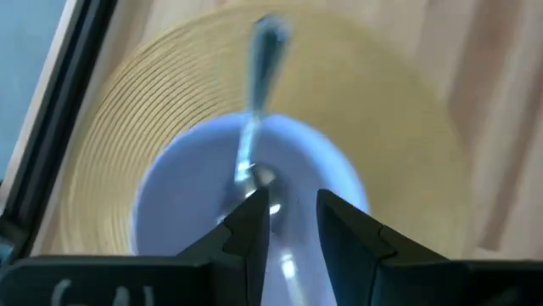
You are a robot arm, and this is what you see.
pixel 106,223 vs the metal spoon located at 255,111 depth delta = 2.6 in
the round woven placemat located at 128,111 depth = 9.8 in
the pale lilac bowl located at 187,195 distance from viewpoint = 7.8 in
